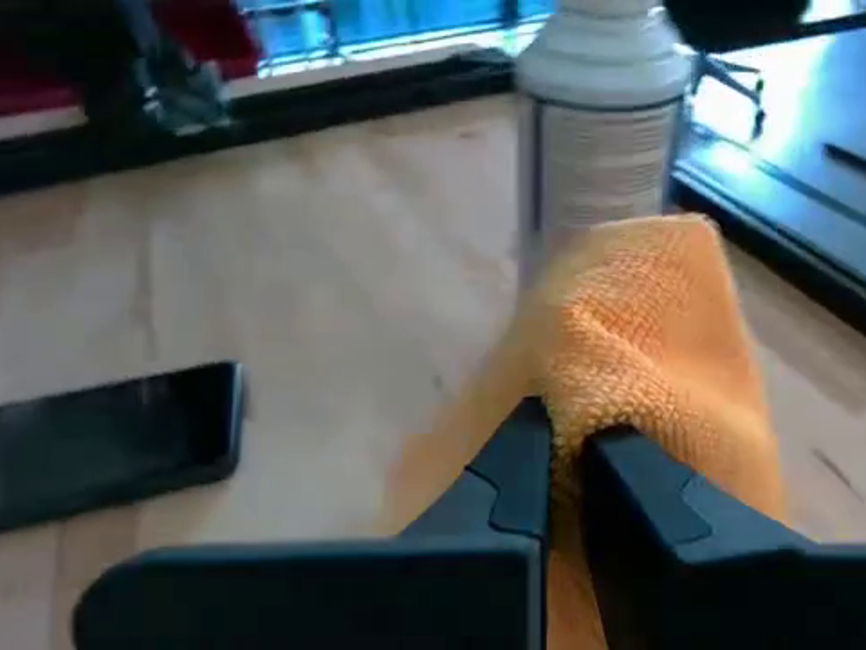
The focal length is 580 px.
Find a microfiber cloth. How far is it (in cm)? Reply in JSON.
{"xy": [623, 343], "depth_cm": 10.1}
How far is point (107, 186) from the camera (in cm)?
48.1
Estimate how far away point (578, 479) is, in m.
0.09
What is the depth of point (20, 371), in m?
0.32
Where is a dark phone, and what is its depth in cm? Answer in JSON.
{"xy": [55, 457], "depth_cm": 26.4}
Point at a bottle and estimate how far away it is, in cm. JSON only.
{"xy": [603, 64], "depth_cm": 19.3}
